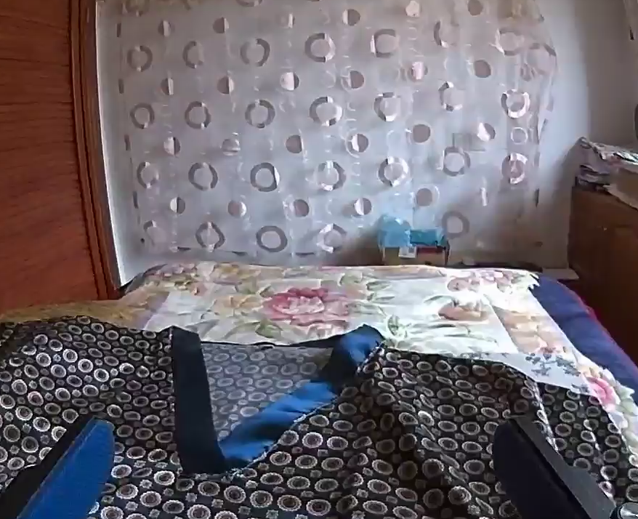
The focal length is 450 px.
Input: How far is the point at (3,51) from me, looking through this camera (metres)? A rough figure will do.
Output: 0.87 m or so.
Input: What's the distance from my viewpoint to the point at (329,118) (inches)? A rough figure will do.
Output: It's about 83 in away.
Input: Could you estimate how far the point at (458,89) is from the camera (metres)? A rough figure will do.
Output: Its depth is about 2.00 m.
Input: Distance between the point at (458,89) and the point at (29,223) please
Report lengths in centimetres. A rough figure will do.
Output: I get 185 cm.
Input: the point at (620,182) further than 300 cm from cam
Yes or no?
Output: no
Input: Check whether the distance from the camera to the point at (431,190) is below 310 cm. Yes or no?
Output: yes
